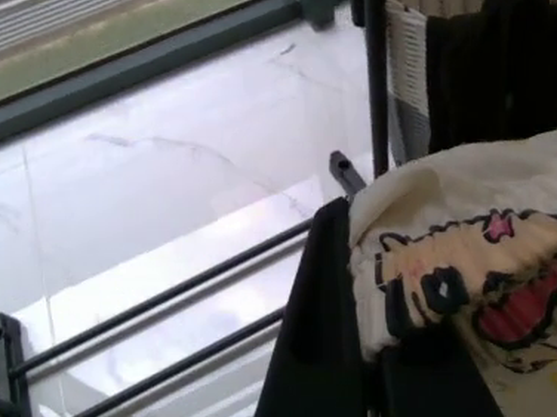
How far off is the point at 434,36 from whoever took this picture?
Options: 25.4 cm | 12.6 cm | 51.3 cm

51.3 cm

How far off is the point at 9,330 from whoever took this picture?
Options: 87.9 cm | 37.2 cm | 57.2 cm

87.9 cm

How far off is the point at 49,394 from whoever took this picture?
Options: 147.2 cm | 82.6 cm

82.6 cm

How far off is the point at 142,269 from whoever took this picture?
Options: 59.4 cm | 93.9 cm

93.9 cm

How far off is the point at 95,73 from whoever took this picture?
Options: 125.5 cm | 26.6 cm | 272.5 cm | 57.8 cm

125.5 cm

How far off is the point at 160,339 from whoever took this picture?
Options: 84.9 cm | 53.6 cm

84.9 cm

